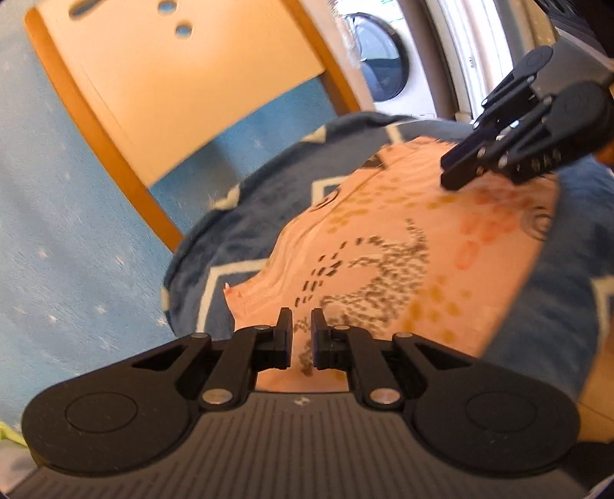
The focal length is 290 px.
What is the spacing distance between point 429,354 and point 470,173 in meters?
0.139

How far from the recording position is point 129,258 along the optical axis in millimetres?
374

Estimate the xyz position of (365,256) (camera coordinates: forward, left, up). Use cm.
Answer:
(17.8, -4.2, -0.8)

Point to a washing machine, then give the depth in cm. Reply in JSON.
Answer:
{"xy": [383, 57], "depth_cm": 102.1}

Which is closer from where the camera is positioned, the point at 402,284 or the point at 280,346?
the point at 280,346

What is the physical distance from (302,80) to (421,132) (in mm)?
225

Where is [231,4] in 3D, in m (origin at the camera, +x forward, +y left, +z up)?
(0.290, 0.098, 0.342)

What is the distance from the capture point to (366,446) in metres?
0.043

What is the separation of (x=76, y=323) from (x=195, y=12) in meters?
0.469

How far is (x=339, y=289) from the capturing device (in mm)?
170

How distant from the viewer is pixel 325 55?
38.6cm

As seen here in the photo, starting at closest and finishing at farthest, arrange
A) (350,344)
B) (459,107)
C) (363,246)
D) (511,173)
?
(350,344) < (511,173) < (363,246) < (459,107)

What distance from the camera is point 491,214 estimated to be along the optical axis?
15.6 centimetres

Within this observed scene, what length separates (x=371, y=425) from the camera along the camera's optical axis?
49 mm

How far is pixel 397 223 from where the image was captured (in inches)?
7.35

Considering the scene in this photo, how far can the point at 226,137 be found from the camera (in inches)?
17.03

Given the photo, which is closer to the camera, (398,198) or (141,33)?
(398,198)
